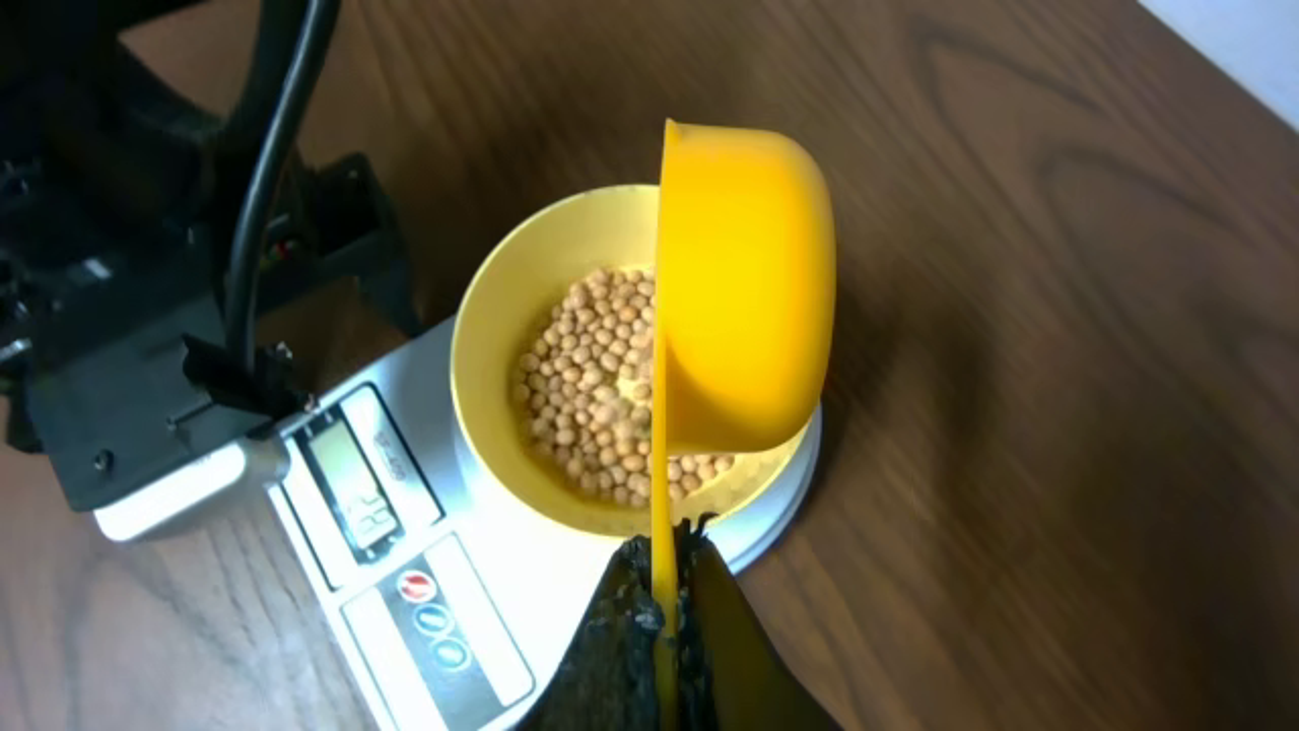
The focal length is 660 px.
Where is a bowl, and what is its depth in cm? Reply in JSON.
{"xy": [593, 232], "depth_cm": 24.2}
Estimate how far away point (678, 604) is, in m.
0.077
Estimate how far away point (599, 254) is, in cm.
25.2
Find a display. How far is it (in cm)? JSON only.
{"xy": [362, 508], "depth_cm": 26.7}
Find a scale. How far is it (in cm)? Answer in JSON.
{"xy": [453, 577], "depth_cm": 25.6}
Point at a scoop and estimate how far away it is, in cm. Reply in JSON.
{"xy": [745, 226], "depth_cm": 10.0}
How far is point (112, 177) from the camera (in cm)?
17.4
